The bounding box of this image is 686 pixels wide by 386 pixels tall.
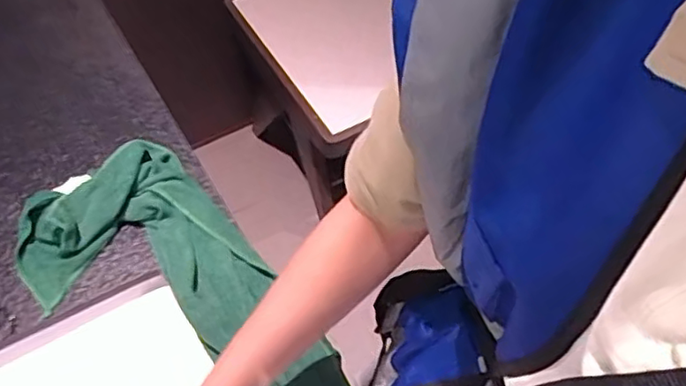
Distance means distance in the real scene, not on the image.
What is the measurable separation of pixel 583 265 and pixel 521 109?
0.061m

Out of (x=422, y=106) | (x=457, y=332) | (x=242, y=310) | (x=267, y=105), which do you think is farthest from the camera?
(x=267, y=105)

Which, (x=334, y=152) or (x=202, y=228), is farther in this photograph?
(x=334, y=152)

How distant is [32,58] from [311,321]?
1.863 ft

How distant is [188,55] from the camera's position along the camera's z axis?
174.3 centimetres

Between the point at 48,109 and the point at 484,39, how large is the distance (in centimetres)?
62.6

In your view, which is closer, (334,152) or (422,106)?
(422,106)

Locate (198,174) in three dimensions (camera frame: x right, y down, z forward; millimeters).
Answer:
(-161, -20, 673)

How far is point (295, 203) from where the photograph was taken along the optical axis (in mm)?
1702

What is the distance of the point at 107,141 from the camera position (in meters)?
0.696

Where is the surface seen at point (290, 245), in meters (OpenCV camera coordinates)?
(-0.143, 0.144, 1.648)

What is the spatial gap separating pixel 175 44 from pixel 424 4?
156.4 centimetres

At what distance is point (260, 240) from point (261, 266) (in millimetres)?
1033

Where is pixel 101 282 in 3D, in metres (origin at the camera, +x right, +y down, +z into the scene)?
(-0.242, 0.090, 0.597)

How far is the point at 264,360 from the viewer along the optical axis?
1.359 ft

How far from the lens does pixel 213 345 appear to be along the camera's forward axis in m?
0.537

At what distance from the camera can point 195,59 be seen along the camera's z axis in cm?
176.5

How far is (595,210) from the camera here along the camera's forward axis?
0.743ft

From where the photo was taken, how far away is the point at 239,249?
0.613 m

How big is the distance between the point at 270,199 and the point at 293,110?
27.8cm

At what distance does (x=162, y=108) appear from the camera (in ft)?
2.397

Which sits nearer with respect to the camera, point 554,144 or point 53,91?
point 554,144

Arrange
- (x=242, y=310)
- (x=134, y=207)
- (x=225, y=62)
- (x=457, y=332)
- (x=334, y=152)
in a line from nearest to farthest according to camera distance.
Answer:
(x=457, y=332) < (x=242, y=310) < (x=134, y=207) < (x=334, y=152) < (x=225, y=62)
